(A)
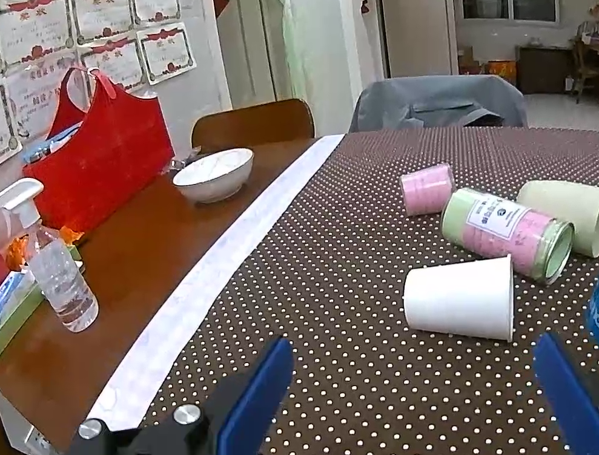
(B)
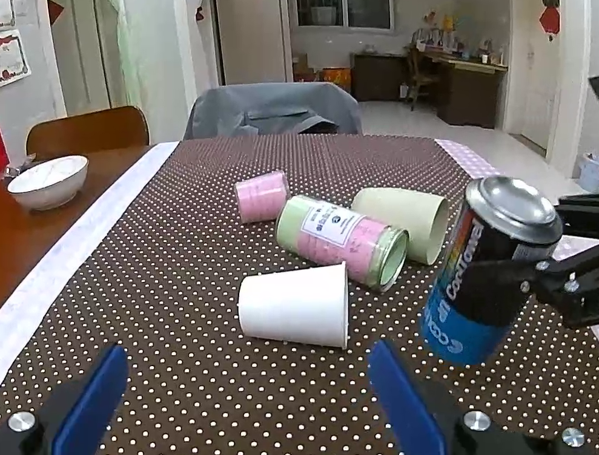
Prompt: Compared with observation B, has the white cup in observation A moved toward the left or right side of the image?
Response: Right.

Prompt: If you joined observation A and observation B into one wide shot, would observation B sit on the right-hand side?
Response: Yes.

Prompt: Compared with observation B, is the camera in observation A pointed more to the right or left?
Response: Left.

